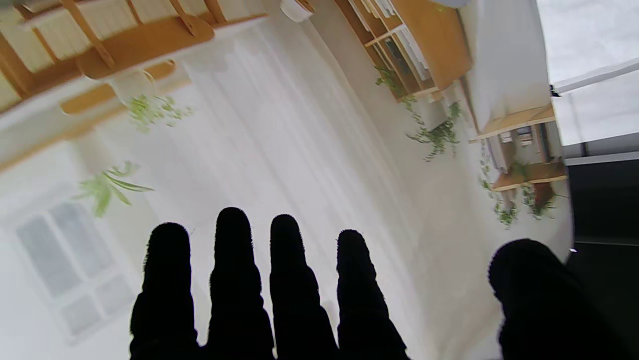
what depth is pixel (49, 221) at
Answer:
around 310mm
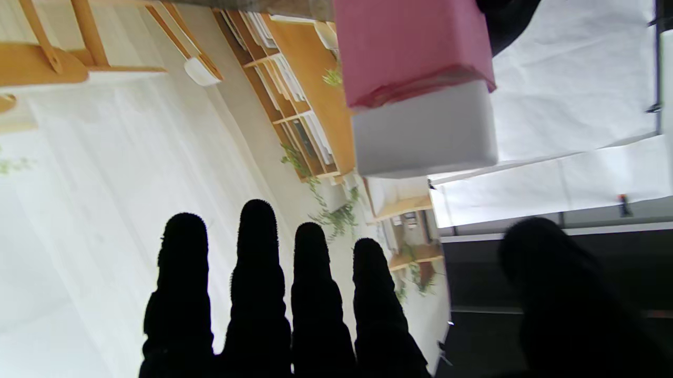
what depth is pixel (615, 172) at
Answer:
around 1335mm
